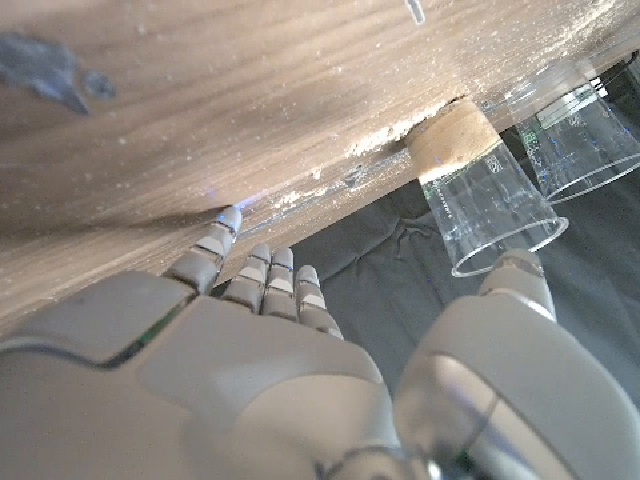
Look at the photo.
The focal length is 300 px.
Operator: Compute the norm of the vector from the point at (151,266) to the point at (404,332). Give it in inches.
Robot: 18.7 in.
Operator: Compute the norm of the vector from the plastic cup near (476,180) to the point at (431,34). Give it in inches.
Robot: 5.4 in.
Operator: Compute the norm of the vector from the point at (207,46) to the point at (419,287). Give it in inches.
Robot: 22.6 in.
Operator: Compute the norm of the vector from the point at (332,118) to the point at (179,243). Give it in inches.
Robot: 5.1 in.
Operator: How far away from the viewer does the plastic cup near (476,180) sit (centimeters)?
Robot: 24.0 cm.
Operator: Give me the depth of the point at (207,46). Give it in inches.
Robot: 3.1 in.
